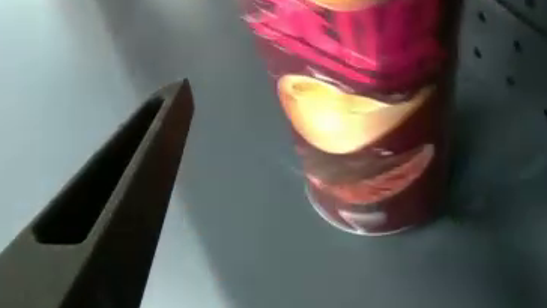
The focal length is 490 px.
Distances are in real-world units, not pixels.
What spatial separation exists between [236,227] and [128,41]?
0.161 meters

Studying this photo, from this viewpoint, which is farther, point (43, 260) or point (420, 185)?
point (420, 185)

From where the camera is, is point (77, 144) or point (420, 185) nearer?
point (420, 185)

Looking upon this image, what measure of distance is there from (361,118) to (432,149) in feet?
0.133

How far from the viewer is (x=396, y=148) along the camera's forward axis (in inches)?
6.89

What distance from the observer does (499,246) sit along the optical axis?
0.218 m

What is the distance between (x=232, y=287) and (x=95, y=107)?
150 millimetres

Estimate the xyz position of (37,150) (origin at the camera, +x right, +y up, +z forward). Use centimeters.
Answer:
(-13.9, 0.3, 31.7)

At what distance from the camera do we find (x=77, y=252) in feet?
0.258

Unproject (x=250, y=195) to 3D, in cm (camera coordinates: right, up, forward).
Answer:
(-1.1, -2.2, 27.2)

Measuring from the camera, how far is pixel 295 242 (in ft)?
0.822

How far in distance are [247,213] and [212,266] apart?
3.1cm

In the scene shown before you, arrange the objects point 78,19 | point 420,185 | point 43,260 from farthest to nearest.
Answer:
point 78,19 → point 420,185 → point 43,260

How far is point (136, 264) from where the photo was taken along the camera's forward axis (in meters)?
0.095

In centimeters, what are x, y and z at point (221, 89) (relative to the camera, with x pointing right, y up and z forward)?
(-3.1, 4.0, 30.9)

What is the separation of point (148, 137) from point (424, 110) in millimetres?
101

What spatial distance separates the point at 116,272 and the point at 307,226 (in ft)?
0.567

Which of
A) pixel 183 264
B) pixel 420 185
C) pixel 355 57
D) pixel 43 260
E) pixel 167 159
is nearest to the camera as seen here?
pixel 43 260

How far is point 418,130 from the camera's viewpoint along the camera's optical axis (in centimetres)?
17.1

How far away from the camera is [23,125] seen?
33.1cm

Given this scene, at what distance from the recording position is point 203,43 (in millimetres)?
328

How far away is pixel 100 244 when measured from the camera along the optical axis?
0.266 ft

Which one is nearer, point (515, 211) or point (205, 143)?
point (515, 211)
